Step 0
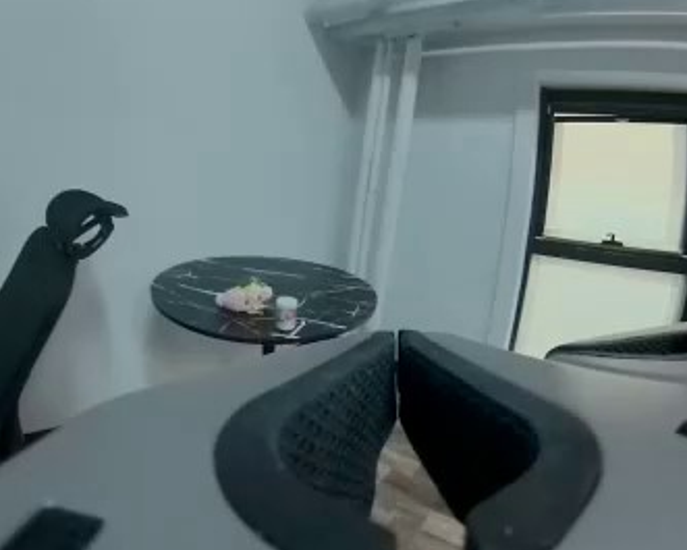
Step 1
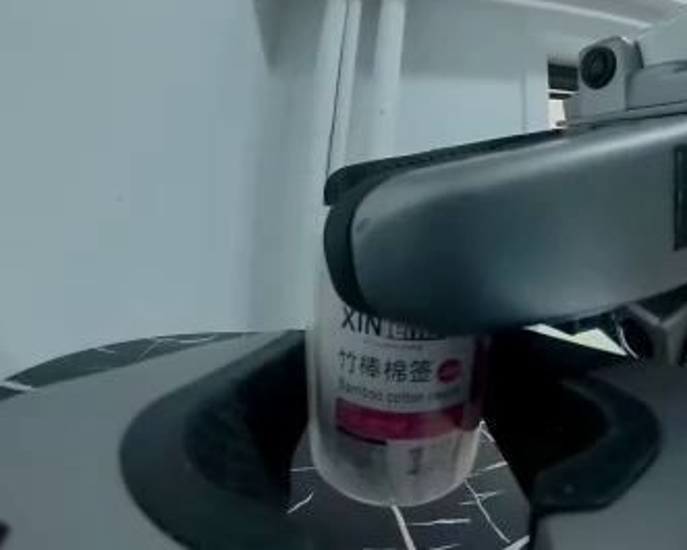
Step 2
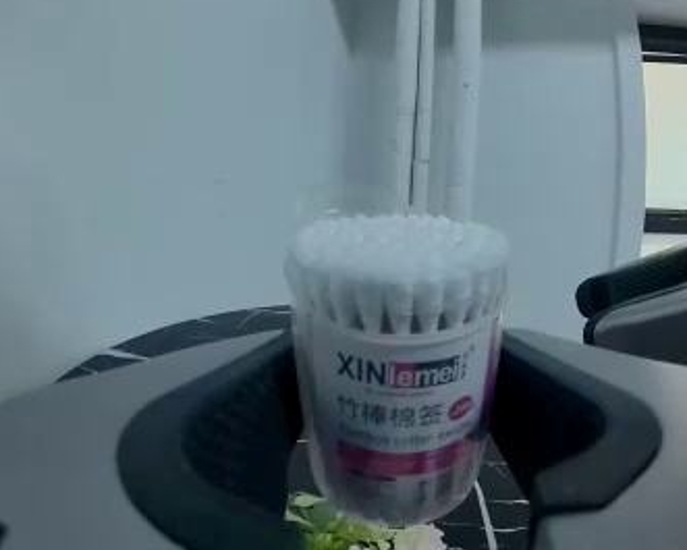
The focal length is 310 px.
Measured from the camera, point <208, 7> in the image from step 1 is 0.67m away.
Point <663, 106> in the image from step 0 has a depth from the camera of 0.99m.
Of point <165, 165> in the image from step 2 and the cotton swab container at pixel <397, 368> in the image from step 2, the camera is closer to the cotton swab container at pixel <397, 368> in the image from step 2.
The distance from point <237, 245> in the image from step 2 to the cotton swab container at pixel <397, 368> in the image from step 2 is 0.83m.
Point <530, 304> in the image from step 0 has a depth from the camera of 1.74m.
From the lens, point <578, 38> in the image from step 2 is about 0.72m away.
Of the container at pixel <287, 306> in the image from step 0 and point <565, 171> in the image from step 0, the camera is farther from point <565, 171> in the image from step 0.
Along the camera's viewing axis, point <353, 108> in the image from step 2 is 1.17m out.
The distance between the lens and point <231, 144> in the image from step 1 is 1.01m.
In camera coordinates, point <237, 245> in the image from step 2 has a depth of 0.83m.
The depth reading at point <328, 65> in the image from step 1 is 0.88m.
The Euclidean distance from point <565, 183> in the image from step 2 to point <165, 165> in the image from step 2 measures 1.21m.
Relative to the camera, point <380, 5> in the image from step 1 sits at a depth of 0.84m.
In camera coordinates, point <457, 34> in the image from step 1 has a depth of 0.95m.
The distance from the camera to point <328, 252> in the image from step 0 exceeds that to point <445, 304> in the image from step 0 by 0.38m.
